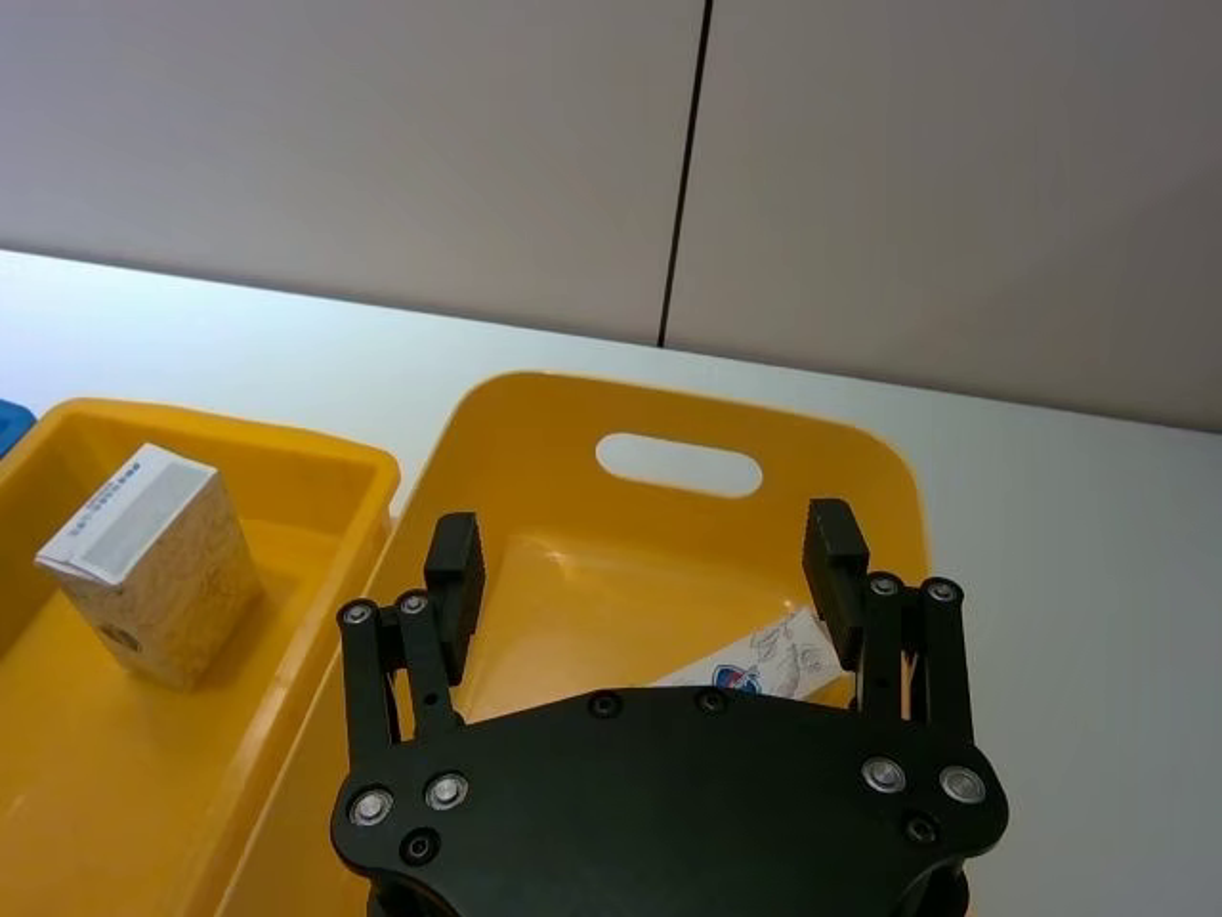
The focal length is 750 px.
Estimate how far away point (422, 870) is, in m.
0.098
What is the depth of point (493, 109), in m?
0.432
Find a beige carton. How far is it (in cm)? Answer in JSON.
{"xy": [151, 566], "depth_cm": 28.7}
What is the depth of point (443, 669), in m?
0.142
